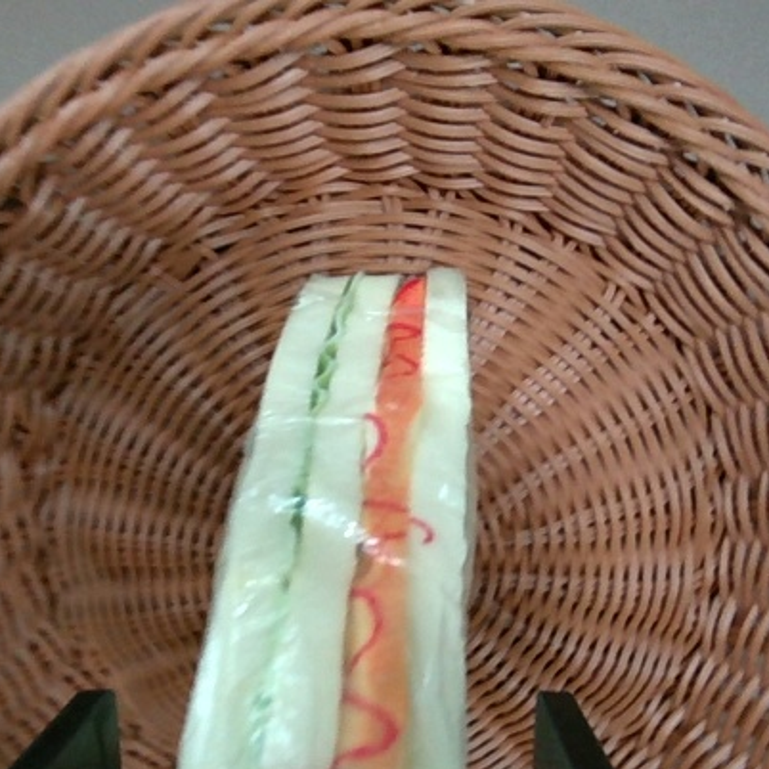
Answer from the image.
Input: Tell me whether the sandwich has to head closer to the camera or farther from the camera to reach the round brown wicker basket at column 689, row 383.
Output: Farther.
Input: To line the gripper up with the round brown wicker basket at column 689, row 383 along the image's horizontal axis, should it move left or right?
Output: Right.
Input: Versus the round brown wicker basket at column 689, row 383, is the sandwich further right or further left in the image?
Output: Left.
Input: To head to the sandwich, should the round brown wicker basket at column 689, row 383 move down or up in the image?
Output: Down.
